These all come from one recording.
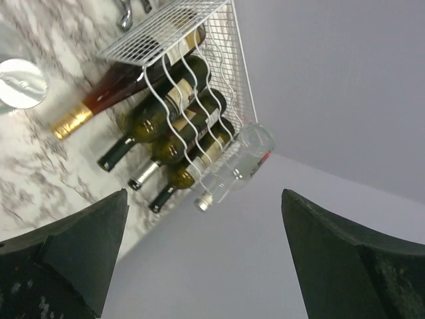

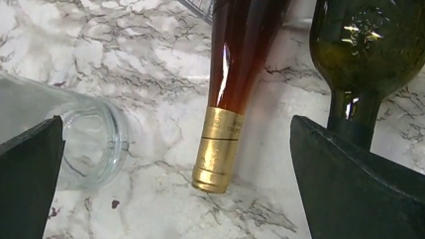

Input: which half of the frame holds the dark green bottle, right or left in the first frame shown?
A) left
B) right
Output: A) left
